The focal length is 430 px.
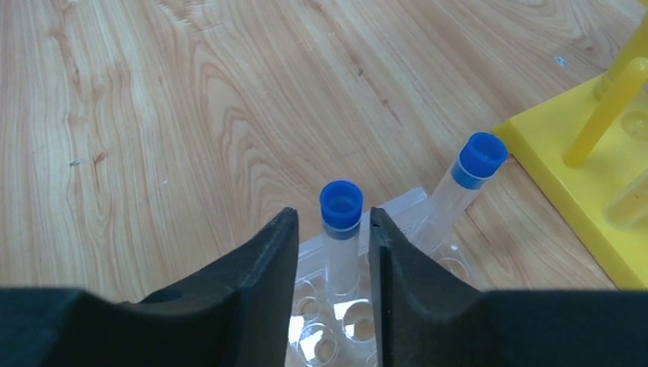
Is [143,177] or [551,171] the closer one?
[551,171]

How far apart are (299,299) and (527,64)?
7.35 inches

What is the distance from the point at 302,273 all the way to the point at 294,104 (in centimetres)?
10.2

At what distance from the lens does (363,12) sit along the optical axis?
0.280m

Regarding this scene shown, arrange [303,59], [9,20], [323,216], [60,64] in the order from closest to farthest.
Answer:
[323,216] < [303,59] < [60,64] < [9,20]

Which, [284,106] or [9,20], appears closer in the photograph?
[284,106]

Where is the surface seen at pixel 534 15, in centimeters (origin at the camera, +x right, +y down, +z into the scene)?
(13.4, -10.8, 26.0)

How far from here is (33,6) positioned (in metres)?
0.326

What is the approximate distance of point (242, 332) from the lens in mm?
81

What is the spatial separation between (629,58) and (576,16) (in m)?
0.092

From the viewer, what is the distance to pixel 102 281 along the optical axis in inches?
8.69

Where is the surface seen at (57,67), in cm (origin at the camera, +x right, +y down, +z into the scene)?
(-17.9, -7.9, 29.4)

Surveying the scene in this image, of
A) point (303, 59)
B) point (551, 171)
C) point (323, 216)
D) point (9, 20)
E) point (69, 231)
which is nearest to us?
point (323, 216)

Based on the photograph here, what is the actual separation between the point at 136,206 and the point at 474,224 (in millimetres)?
177

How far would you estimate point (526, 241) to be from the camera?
0.199m

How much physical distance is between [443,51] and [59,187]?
0.781 ft

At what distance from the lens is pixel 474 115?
0.233m

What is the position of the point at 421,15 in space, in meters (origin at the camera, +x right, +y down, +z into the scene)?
(0.064, -0.110, 0.272)

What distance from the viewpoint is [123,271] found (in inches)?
8.72

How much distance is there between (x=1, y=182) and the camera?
0.256 metres

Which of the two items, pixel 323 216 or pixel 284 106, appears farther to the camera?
pixel 284 106

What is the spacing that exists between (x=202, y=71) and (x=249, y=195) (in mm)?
97

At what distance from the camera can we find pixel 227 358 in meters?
0.072
